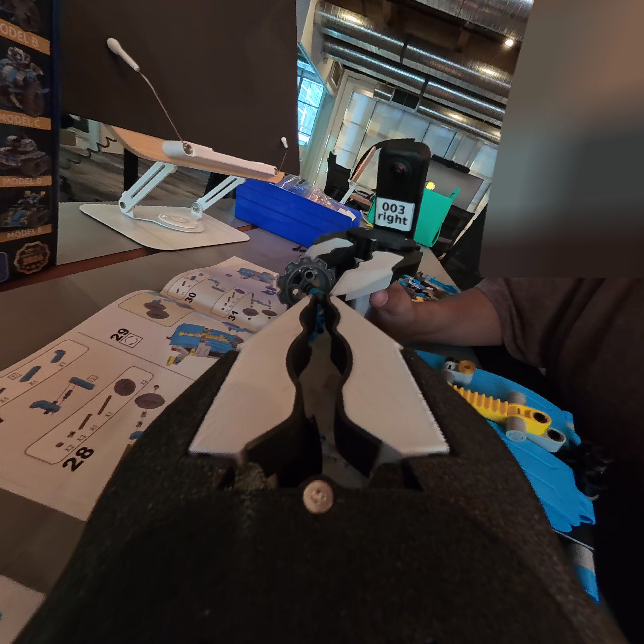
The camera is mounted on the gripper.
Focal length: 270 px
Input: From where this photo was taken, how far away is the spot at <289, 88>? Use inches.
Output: about 19.9 in
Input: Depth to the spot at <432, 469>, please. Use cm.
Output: about 6.0 cm
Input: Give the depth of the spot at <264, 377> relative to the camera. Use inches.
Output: about 3.3 in
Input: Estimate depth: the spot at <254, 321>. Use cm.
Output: about 29.5 cm
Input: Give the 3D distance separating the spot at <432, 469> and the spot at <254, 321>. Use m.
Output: about 0.256 m
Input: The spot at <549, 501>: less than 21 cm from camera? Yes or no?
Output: yes
